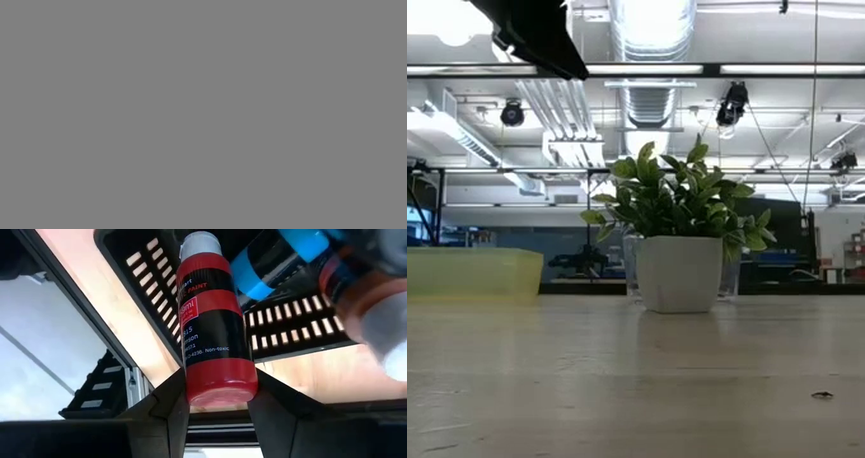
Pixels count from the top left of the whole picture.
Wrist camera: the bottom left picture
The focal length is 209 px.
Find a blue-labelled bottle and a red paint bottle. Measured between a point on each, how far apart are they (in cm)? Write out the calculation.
Blue-labelled bottle: pixel (280, 261), depth ≈ 11.0 cm
Red paint bottle: pixel (213, 319), depth ≈ 9.3 cm
Offset across the image ≈ 4.9 cm
Depth offset = 11.0 − 9.3 = 1.7 cm
Straight-line distance = √(offset across the image² + depth offset²) = √(4.9² + 1.7²) = 5.2 cm
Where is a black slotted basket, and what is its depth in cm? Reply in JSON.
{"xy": [160, 287], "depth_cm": 15.6}
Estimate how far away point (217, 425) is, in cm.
29.8
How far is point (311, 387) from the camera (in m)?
0.24
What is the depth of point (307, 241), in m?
0.10
